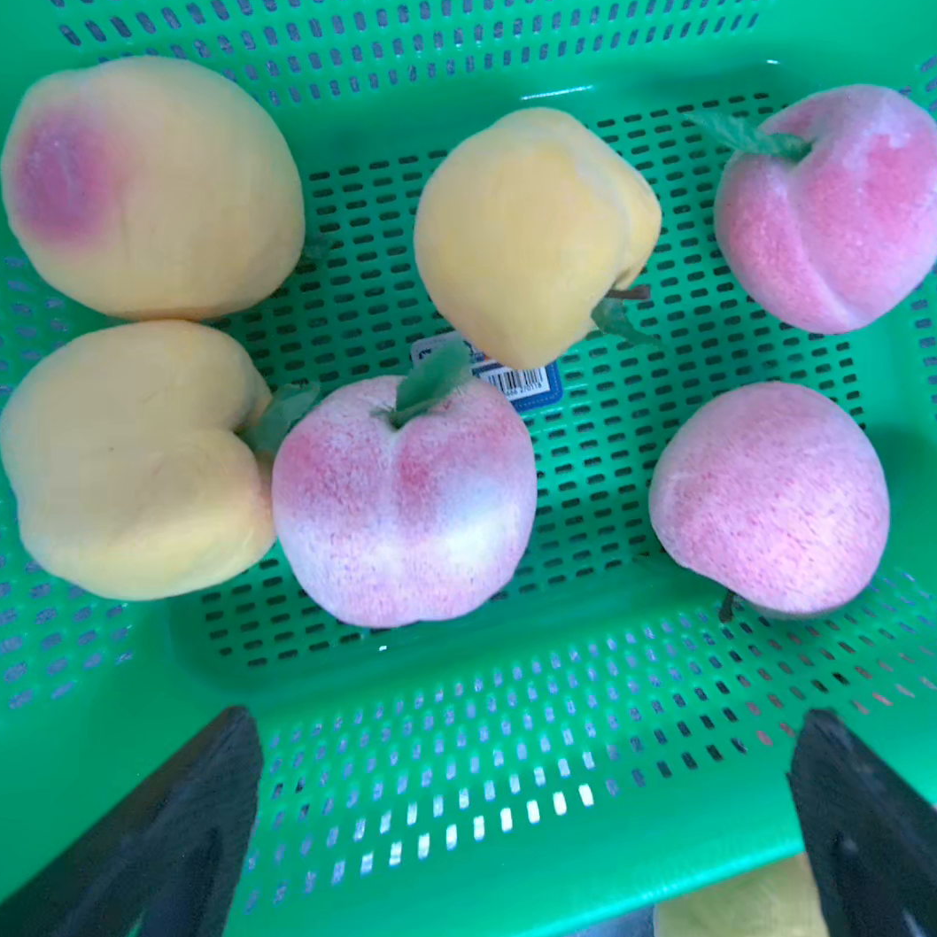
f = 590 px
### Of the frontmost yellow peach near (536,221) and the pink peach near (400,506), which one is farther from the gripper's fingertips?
the frontmost yellow peach

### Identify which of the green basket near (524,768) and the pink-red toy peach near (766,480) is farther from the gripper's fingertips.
the pink-red toy peach

